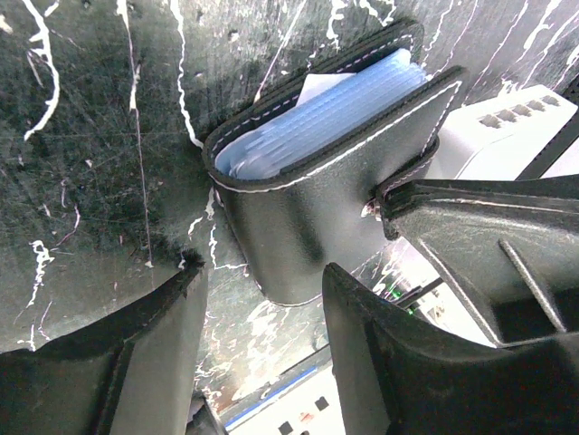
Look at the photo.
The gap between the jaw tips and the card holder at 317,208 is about 5cm.
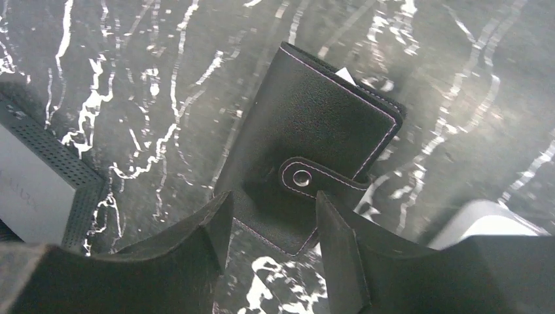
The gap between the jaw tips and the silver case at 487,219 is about 10cm.
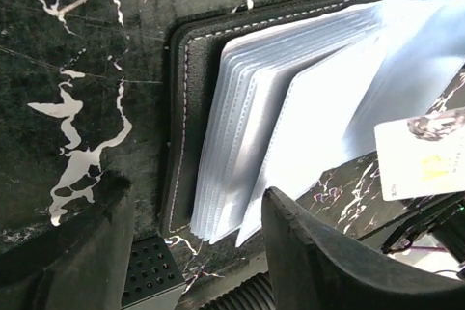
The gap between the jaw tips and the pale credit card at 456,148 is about 11cm.
